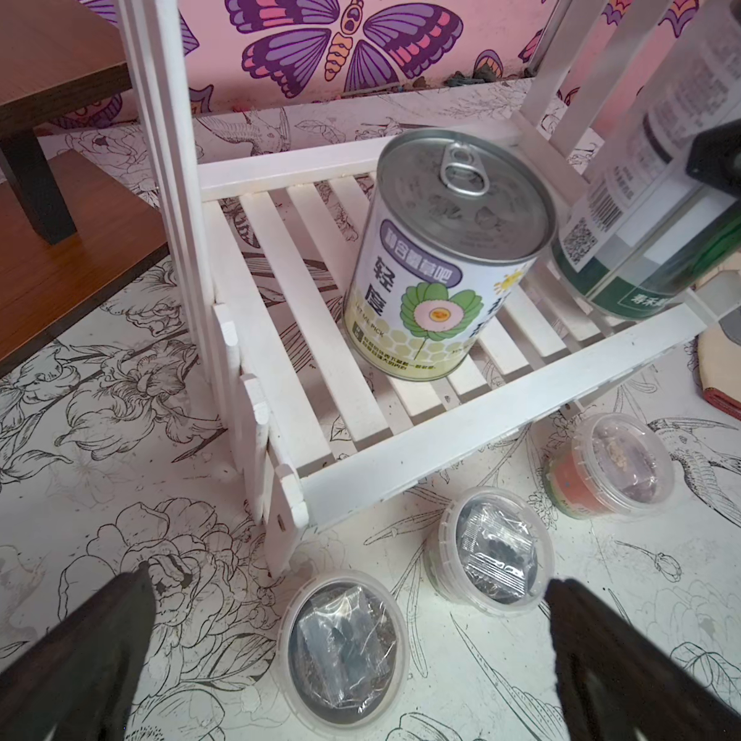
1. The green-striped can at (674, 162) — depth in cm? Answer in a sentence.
The green-striped can at (674, 162) is at a depth of 17.6 centimetres.
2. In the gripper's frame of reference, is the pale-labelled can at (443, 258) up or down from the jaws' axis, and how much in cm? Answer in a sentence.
In the gripper's frame, the pale-labelled can at (443, 258) sits relative to its pointing line, up or down, at 5.2 centimetres up.
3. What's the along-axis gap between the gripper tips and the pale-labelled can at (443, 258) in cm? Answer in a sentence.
Ignoring sideways offset, the pale-labelled can at (443, 258) is ahead of the fingertips along the approach axis by 8.6 centimetres.
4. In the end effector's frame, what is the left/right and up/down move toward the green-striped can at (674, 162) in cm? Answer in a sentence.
Centering the claw on the green-striped can at (674, 162) means moving it 13.8 centimetres right and 8.0 centimetres up.
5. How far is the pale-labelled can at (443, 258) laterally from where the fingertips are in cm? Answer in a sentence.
The left/right displacement of the pale-labelled can at (443, 258) relative to the tool tip is 3.3 centimetres right.
